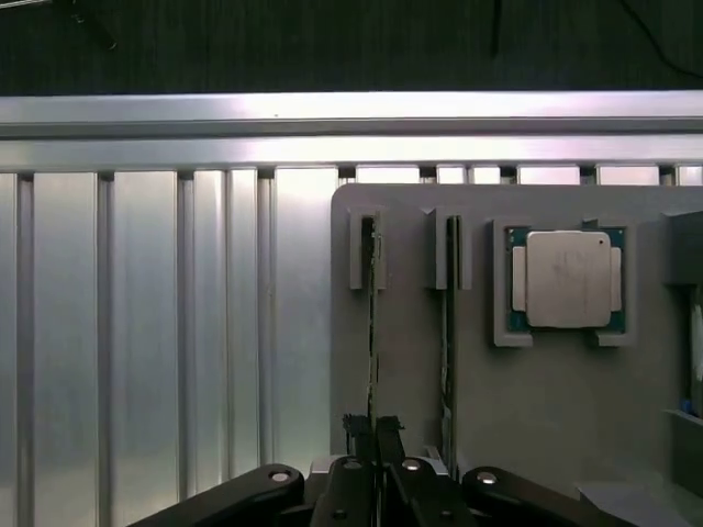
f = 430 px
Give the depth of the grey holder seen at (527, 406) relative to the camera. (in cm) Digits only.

20.2

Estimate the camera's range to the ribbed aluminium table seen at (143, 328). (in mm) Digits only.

210

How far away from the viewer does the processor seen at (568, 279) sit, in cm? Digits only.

19.1

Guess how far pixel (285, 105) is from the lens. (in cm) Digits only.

21.4

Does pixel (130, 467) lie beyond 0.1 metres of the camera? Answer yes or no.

Yes

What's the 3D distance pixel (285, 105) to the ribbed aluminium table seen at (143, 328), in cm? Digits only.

13.0

